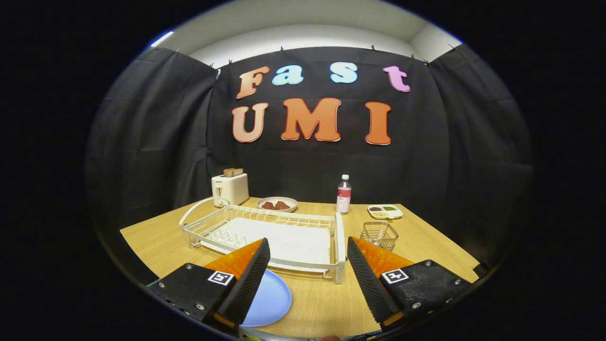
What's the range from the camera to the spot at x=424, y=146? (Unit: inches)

28.5 in, roughly.

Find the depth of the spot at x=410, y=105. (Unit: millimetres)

Close to 724 mm.

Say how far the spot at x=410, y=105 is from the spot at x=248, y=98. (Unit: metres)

roughly 1.096 m

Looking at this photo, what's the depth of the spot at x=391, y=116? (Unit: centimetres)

About 76.5 cm from the camera.

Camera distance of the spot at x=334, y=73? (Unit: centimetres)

Approximately 78.7 cm.

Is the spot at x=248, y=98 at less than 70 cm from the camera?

no

